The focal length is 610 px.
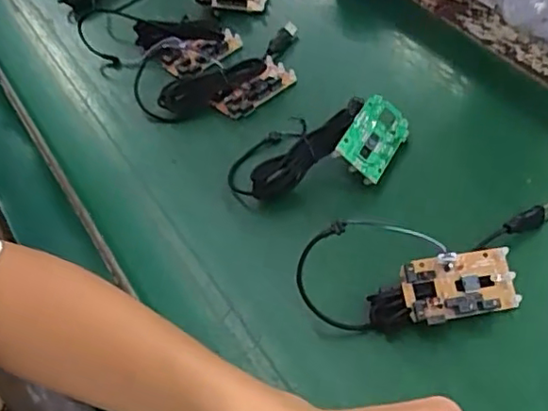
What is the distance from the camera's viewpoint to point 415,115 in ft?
2.072

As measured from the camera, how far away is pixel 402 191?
2.099 feet

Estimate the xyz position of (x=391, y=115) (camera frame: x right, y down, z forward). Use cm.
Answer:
(10.5, -7.8, 53.3)

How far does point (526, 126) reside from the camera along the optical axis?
568mm

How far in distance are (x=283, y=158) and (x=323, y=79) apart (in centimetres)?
18.3

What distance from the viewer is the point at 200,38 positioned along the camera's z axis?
2.250 ft

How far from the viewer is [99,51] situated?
0.728m

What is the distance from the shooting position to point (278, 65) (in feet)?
2.079

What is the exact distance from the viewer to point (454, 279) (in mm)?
410

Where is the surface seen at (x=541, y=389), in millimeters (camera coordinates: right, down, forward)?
(178, 122, 374)

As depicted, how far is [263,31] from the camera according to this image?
72.3cm

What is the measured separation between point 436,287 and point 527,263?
75 millimetres

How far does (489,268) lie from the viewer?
16.24 inches

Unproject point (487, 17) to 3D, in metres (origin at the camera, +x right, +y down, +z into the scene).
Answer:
(0.230, -0.200, 0.648)
